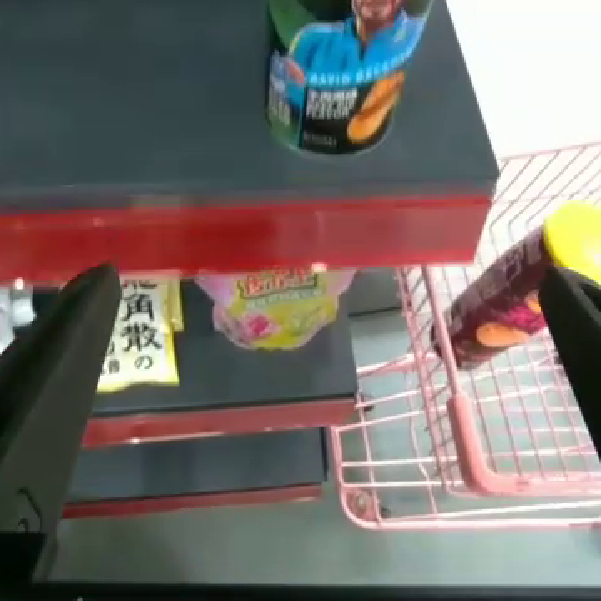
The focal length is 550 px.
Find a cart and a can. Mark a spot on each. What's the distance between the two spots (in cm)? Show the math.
Cart: pixel (463, 451), depth ≈ 41.5 cm
Can: pixel (344, 40), depth ≈ 20.2 cm
Offset in the image plane ≈ 24.0 cm
Depth offset = 41.5 - 20.2 = 21.3 cm
Distance = √(offset in the image plane² + depth offset²) = √(24.0² + 21.3²) = 32.1 cm
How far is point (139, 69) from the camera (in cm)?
28.1
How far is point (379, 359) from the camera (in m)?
1.218
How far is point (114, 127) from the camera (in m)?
0.261
